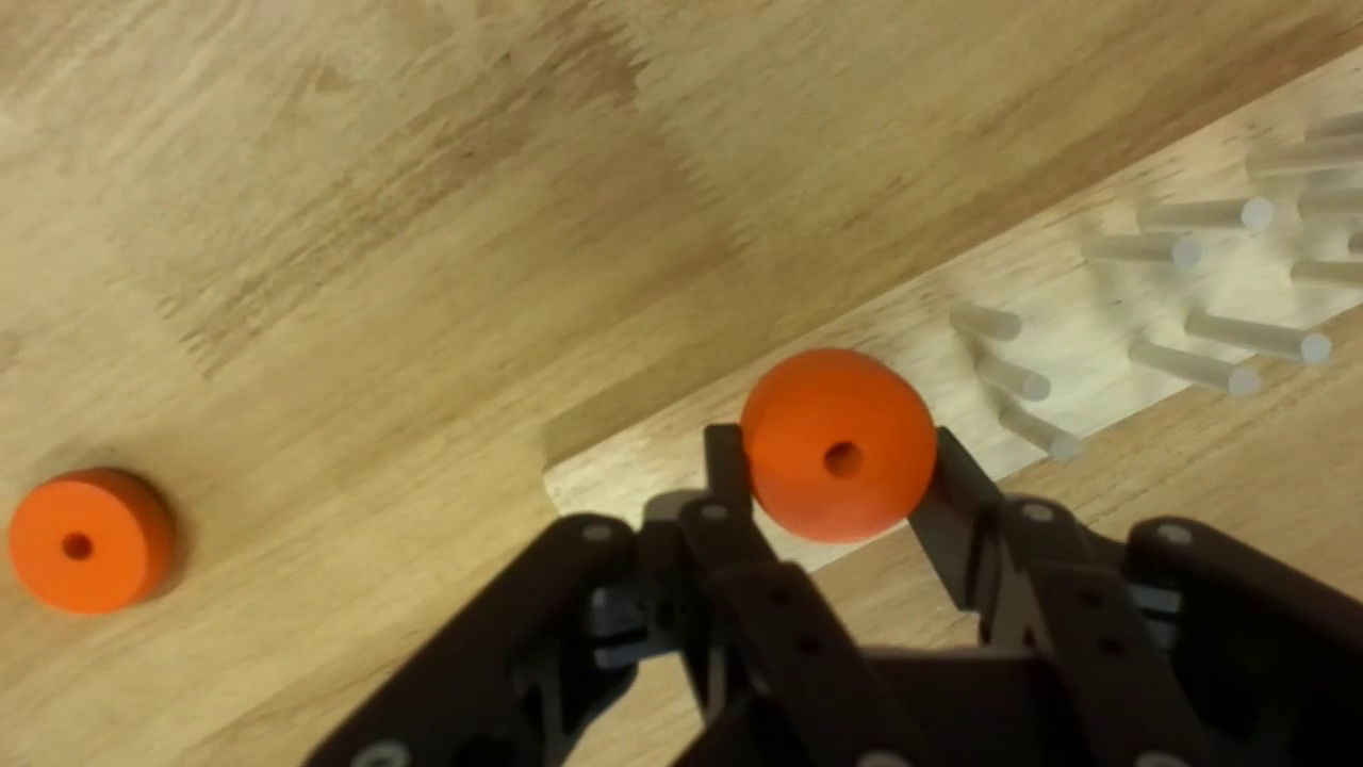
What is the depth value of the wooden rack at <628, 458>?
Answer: 18.9cm.
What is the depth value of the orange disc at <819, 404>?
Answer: 14.7cm.
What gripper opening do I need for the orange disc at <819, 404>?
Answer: 3.7cm.
